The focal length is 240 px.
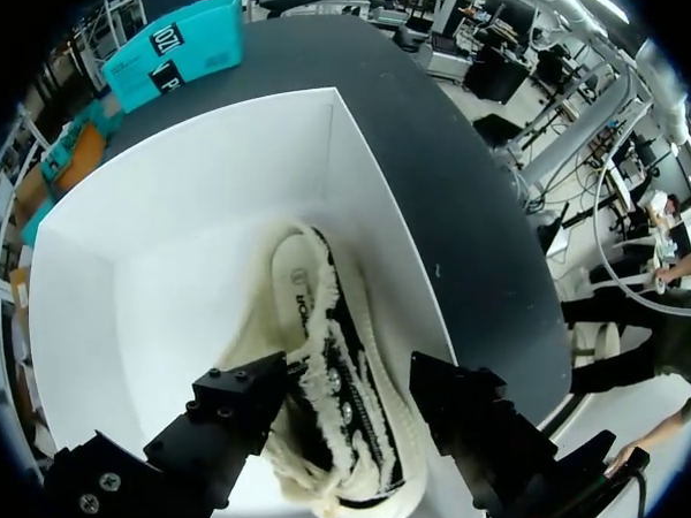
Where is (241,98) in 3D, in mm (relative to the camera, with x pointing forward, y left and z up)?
(306, 169, 263)

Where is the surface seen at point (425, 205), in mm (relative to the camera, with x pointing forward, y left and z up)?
(279, -96, 65)

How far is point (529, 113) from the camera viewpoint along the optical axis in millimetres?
1909

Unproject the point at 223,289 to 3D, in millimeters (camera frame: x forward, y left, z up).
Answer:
(211, 116, -28)

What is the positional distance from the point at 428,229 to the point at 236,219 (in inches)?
8.21

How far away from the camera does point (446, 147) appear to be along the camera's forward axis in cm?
32.2

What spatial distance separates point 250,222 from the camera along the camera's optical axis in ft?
0.74

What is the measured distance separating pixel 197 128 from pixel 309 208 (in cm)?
13.3

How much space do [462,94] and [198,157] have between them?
2.35 m

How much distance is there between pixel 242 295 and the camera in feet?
0.70

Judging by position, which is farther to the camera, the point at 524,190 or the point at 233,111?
the point at 524,190

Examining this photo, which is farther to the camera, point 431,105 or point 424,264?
point 431,105

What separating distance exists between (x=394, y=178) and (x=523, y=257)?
0.22m

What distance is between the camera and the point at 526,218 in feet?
1.02

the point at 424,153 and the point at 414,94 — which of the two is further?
the point at 414,94

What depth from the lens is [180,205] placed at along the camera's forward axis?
0.572ft

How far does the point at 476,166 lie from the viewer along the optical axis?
1.056 feet

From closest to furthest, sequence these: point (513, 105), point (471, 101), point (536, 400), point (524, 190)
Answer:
point (536, 400) → point (524, 190) → point (471, 101) → point (513, 105)

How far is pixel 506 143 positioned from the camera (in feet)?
3.04

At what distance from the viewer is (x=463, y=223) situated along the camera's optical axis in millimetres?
280

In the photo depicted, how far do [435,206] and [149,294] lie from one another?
34.7 centimetres

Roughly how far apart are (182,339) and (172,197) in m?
0.13

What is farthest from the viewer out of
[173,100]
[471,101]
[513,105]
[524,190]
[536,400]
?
[513,105]
